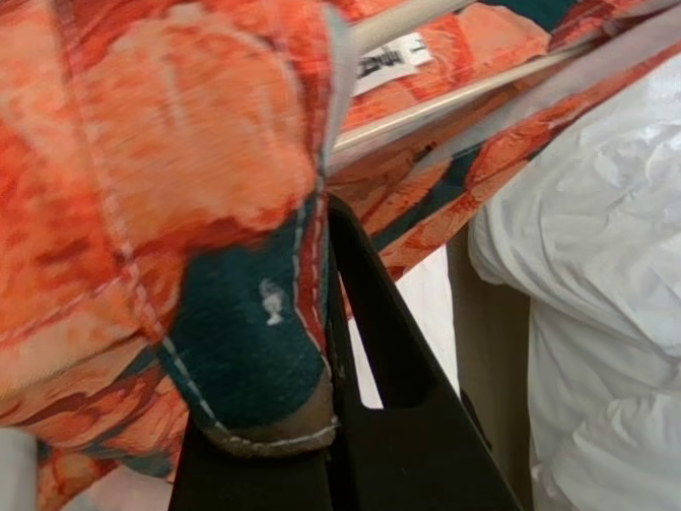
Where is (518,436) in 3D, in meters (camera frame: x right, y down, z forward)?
(0.391, 0.408, 1.587)

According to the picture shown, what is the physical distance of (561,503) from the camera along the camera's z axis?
114.8 centimetres

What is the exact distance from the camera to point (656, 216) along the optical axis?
45.89 inches

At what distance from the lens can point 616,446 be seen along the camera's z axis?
1062 millimetres

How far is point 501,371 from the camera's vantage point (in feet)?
5.398

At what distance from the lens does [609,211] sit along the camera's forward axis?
1.204 metres

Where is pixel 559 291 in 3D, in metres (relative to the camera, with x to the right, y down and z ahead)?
(0.370, 0.060, 1.218)

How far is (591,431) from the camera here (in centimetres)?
109.5

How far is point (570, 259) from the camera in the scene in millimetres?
1210

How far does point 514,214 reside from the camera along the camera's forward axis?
1.286 metres

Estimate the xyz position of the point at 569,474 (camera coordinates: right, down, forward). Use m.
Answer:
(0.351, 0.343, 1.111)

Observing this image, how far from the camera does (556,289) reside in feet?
4.007
